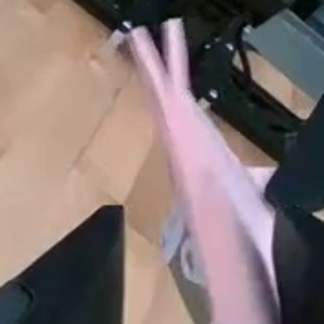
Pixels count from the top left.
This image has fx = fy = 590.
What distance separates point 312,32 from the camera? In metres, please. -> Its depth is about 0.901 m.
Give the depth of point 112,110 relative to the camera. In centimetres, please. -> Looks like 51.0 cm.
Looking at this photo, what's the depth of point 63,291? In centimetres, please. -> 7.1 cm.
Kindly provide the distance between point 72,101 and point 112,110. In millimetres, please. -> It's about 41 mm.
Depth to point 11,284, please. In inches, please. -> Roughly 2.9 in.
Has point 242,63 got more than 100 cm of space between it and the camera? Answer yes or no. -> No
